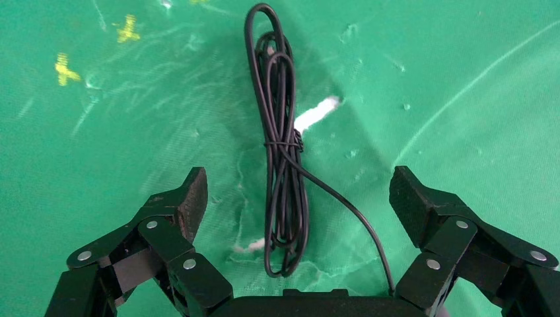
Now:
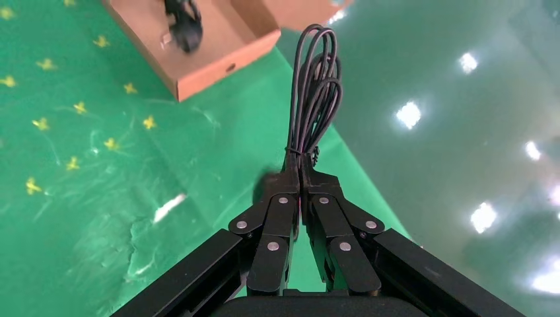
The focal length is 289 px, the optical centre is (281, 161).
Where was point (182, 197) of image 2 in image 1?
[333, 103]
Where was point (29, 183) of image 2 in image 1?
[59, 66]
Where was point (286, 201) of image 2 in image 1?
on the gripper
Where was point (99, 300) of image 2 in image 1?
hidden
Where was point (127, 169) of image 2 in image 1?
[225, 42]
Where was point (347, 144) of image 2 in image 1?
out of view
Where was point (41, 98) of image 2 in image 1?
out of view
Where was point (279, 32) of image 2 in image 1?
out of view
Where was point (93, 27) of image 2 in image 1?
out of view
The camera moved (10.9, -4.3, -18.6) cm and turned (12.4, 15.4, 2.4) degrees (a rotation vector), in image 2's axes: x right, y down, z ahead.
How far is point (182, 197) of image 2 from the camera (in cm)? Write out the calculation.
Match in image 1: (333, 103)
Lens distortion: small
Without the rotation = (333, 103) rotated by (-12.4, -15.4, -2.4) degrees = (253, 166)
Shift in x = 253 - 182 = 71 px
Pixels from centre = 253 - 281 = -28 px
Depth = (focal length * move right - pixels from centre * move ahead) / shift = (289 * 10.9 - (-28) * (-18.6)) / 71 = (3150.1 - 520.8) / 71 = 2629.3 / 71 = 37.0 cm
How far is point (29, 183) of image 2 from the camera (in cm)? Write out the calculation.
Match in image 1: (59, 66)
Lens distortion: small
Without the rotation = (59, 66) rotated by (-12.4, -15.4, -2.4) degrees = (-87, 127)
Shift in x = -87 - 29 = -116 px
Pixels from centre = -87 - 281 = -368 px
Depth = (focal length * move right - pixels from centre * move ahead) / shift = (289 * 10.9 - (-368) * (-18.6)) / (-116) = (3150.1 - 6844.8) / (-116) = -3694.7 / (-116) = 31.9 cm
